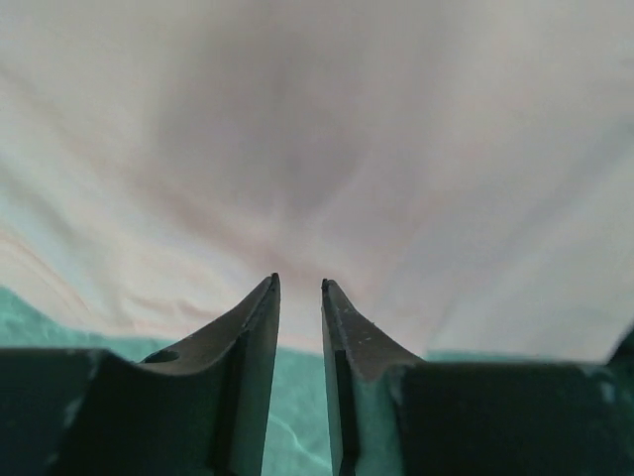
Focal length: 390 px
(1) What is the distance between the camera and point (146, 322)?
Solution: Approximately 20.8 centimetres.
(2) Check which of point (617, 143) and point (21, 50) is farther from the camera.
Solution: Point (617, 143).
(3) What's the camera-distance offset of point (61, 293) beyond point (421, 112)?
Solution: Approximately 3.2 centimetres.
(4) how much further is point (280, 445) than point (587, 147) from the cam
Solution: Approximately 10.2 centimetres.
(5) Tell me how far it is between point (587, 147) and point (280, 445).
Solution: Approximately 26.4 centimetres.
